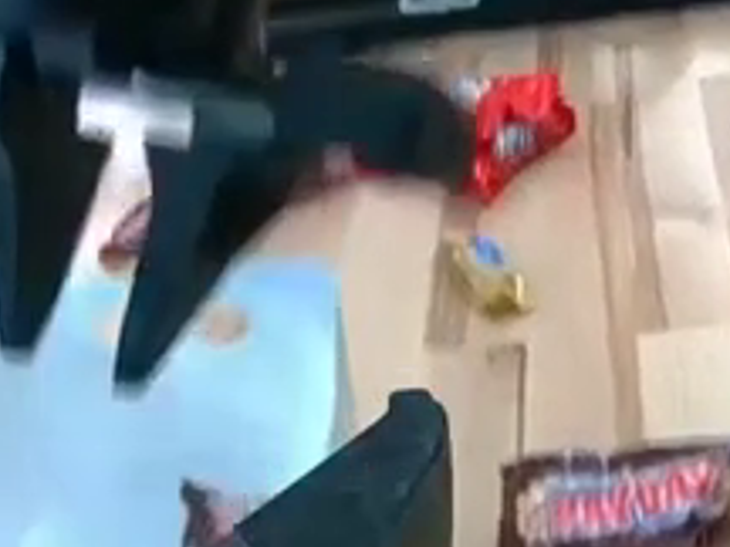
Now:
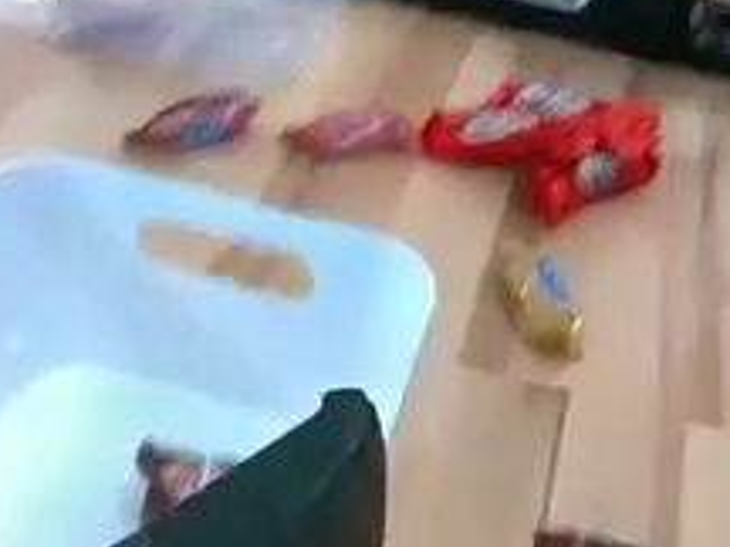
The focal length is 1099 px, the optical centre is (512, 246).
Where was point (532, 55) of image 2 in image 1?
[450, 55]
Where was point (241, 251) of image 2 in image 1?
hidden
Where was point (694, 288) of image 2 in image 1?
[627, 214]
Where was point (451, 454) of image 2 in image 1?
hidden
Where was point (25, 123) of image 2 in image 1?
hidden
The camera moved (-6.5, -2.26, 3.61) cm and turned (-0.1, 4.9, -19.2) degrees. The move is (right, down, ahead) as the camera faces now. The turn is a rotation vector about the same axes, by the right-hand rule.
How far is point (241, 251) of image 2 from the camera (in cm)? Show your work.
Match in image 1: hidden, so can't triangulate
Depth ≈ 33.5 cm
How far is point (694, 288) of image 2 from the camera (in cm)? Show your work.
Match in image 1: (627, 214)
Lens distortion: small
Corrected for the turn = (627, 214) rotated by (0.1, -4.9, 19.2) degrees = (539, 236)
Parallax in x = 539 - 694 = -155 px
Pixels from centre = 539 - 512 = 27 px
Depth = (focal length * move right - pixels from centre * move ahead) / parallax = (1099 * (-6.5) - 27 * 3.61) / (-155) = (-7143.5 - 97.47) / (-155) = -7240.97 / (-155) = 46.7 cm
